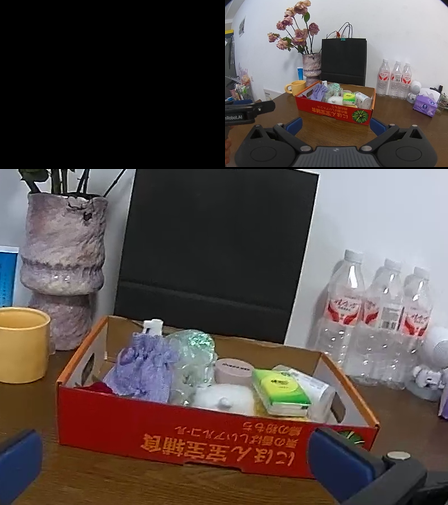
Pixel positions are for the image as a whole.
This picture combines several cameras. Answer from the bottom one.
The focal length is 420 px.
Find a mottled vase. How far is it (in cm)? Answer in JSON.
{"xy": [64, 266], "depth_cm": 58.3}
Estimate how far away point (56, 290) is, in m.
0.589
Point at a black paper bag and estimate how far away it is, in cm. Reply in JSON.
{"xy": [216, 244], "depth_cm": 56.5}
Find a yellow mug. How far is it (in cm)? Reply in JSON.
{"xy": [12, 352], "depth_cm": 49.7}
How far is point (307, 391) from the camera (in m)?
0.484
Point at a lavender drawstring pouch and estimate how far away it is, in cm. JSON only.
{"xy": [144, 370], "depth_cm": 46.5}
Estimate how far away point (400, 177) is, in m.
0.622
